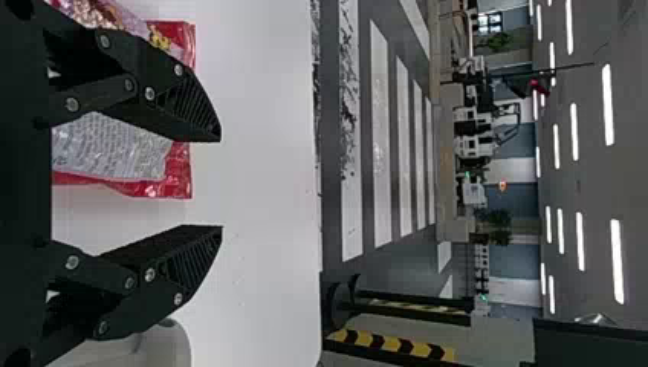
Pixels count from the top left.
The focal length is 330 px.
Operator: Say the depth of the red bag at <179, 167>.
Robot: 318 mm
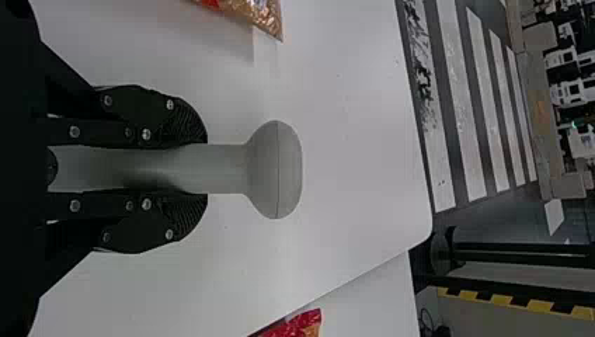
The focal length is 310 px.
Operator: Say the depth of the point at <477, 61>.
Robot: 3658 mm
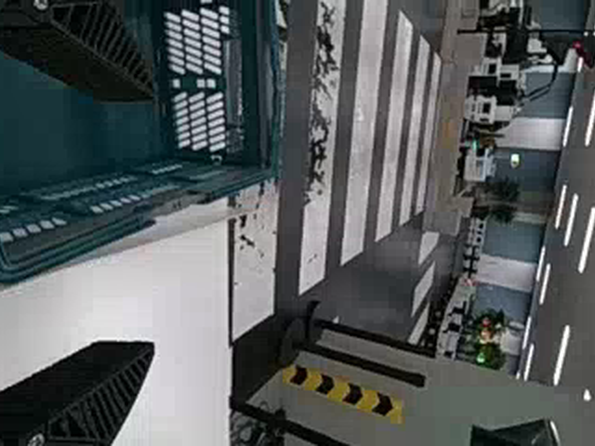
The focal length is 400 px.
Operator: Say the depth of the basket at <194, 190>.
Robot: 361 mm
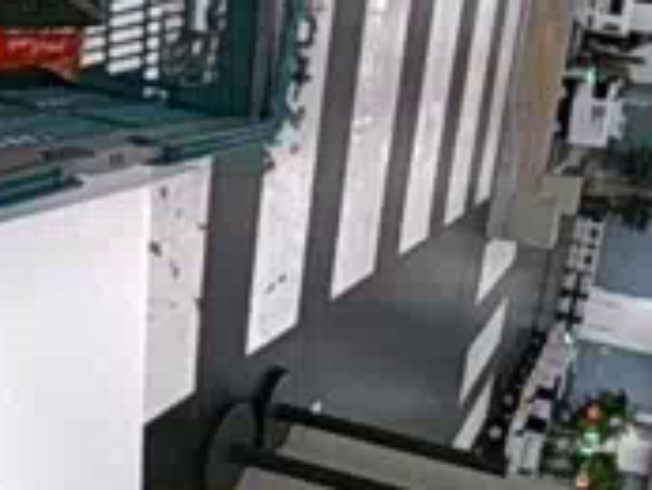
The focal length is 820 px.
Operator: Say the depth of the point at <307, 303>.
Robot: 3177 mm
